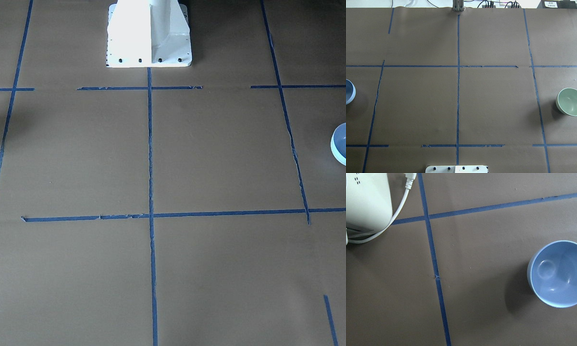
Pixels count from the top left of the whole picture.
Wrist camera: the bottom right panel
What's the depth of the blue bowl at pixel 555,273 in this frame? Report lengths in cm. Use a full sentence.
From the lens, the blue bowl at pixel 555,273 is about 36.8 centimetres away.
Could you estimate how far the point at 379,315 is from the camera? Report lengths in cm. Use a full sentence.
Judging by eye, the point at 379,315 is 36.3 centimetres from the camera.
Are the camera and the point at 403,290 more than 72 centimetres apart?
no
